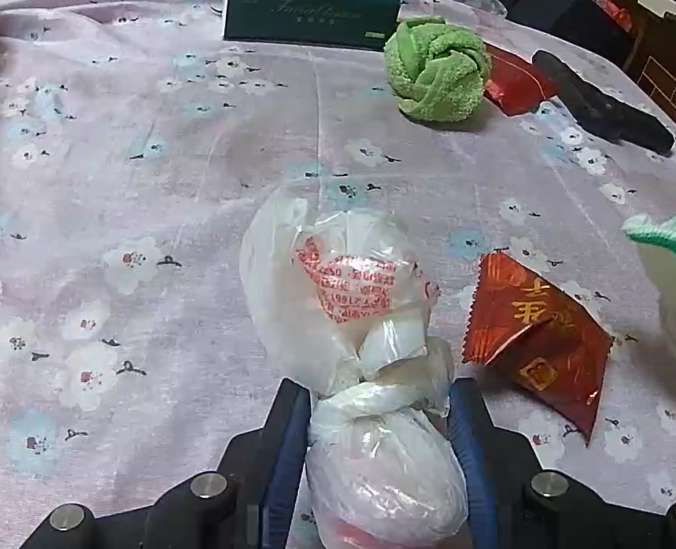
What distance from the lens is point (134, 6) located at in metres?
0.362

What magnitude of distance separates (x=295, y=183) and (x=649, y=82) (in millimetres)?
1175

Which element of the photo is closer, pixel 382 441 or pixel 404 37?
pixel 382 441

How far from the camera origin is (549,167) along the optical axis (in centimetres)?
30.3

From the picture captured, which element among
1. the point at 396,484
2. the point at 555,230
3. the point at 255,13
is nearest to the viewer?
the point at 396,484

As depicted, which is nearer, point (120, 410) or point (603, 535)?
point (603, 535)

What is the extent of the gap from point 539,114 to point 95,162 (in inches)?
13.18

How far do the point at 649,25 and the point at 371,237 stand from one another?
1354mm

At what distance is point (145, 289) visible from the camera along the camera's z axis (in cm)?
17.4

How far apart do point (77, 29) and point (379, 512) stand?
1.321 feet

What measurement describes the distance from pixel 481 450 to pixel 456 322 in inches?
4.32

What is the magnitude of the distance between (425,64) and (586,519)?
296mm

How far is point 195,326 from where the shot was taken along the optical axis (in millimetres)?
168

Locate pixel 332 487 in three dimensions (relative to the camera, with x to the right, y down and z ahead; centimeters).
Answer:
(-0.2, 4.4, 9.4)

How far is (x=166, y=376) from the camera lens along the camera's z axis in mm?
151

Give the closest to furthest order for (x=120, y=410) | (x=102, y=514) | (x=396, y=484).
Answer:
(x=396, y=484) < (x=102, y=514) < (x=120, y=410)

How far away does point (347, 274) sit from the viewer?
4.02 inches

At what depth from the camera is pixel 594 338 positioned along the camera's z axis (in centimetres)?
15.2

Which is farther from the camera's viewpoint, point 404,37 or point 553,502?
point 404,37

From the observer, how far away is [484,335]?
0.157m

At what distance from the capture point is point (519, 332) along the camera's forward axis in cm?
14.9

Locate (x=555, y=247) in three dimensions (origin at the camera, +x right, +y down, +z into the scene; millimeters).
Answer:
(116, -14, 241)

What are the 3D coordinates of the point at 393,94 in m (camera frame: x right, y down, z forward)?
(0.039, -0.129, 0.330)
